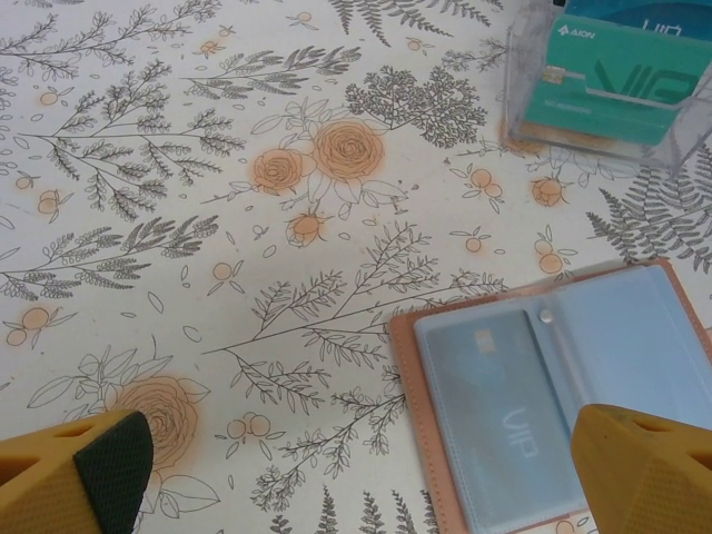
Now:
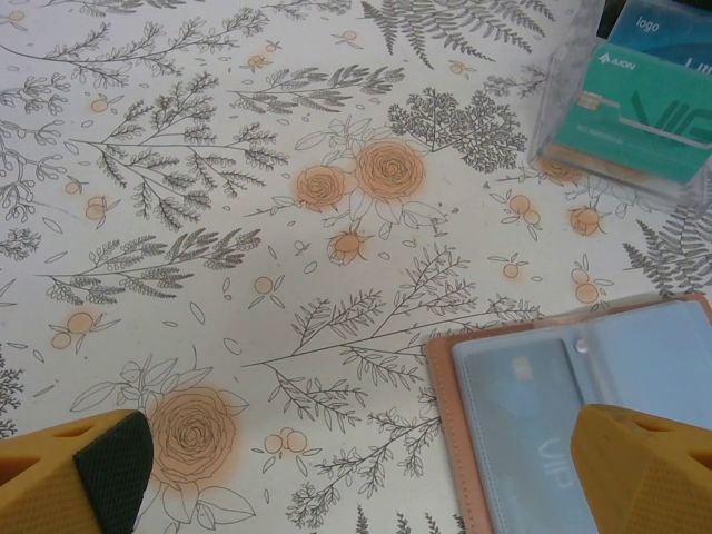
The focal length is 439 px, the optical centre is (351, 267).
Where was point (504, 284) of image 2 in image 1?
[467, 258]
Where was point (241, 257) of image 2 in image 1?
[199, 244]
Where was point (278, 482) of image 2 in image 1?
[242, 467]
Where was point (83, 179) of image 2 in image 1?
[35, 174]
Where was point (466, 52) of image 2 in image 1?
[424, 29]
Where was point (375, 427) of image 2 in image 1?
[339, 408]
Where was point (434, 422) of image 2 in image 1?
[399, 399]
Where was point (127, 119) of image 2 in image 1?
[78, 111]
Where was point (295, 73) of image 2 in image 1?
[249, 58]
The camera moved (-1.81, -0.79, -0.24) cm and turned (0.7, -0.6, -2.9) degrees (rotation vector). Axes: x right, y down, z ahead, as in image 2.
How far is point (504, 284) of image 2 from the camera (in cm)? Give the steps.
In image 1: (467, 258)
Lens distortion: small
Corrected for the turn = (467, 258) rotated by (-0.7, 0.6, 2.9) degrees = (472, 269)
Parallax in x = 472 - 504 = -32 px
Pixels from centre = 472 - 351 = 121 px
Depth = (focal length * move right - pixels from centre * move ahead) / parallax = (439 * (-1.81) - 121 * (-0.24)) / (-32) = (-794.59 - (-29.04)) / (-32) = -765.55 / (-32) = 23.9 cm
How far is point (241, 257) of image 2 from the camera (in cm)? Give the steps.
In image 1: (199, 244)
Lens distortion: small
Corrected for the turn = (199, 244) rotated by (-0.7, 0.6, 2.9) degrees = (205, 242)
Parallax in x = 205 - 241 = -36 px
Pixels from centre = 205 - 351 = -146 px
Depth = (focal length * move right - pixels from centre * move ahead) / parallax = (439 * (-1.81) - (-146) * (-0.24)) / (-36) = (-794.59 - 35.04) / (-36) = -829.63 / (-36) = 23.0 cm
